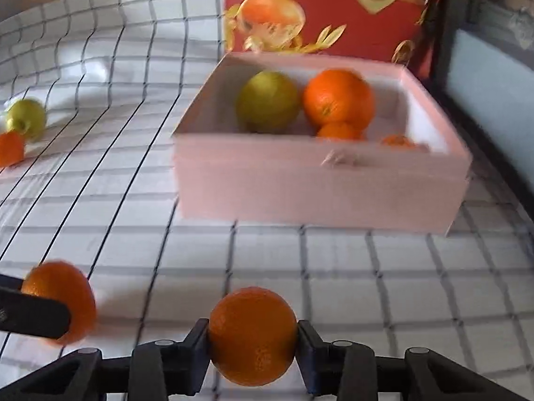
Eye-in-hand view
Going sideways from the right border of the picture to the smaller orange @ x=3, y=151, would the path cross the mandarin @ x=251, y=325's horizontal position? yes
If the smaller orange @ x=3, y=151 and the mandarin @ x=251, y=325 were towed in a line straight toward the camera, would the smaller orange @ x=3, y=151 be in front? no
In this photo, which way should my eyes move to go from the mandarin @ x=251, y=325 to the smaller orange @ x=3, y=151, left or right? left
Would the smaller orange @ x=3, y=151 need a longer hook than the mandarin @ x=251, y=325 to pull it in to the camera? yes
